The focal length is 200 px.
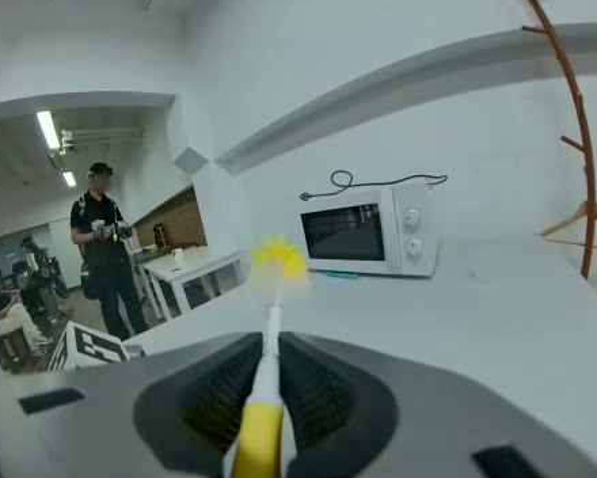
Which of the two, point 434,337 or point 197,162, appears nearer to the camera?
point 434,337

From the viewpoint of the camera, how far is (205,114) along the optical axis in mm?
1388

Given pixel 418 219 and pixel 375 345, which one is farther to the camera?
pixel 418 219

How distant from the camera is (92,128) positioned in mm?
2068

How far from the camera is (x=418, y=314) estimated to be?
38.6cm

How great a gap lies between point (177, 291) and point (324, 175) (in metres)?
1.065

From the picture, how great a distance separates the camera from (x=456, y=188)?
75.8 cm

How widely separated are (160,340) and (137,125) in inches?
147.41

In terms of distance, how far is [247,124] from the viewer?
1168 mm

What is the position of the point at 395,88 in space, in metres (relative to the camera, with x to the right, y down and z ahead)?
(0.457, -0.661, 0.771)

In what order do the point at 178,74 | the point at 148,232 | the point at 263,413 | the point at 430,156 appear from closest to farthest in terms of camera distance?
the point at 263,413 < the point at 430,156 < the point at 178,74 < the point at 148,232

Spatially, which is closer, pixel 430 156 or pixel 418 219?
pixel 418 219

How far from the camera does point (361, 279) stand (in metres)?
0.601

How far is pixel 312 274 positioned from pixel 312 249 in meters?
0.091

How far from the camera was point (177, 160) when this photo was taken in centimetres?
149.7

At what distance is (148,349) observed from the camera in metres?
0.389

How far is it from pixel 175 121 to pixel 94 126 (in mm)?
2508

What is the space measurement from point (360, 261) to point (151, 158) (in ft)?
10.780

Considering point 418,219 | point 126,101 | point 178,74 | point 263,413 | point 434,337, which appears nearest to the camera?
point 263,413

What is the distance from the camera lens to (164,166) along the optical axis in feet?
7.339

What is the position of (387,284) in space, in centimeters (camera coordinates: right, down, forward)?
(23.8, 12.1, 53.5)

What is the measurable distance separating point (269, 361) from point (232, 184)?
1.666 meters

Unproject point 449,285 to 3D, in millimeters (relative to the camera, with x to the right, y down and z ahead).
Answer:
(366, 113, 446)
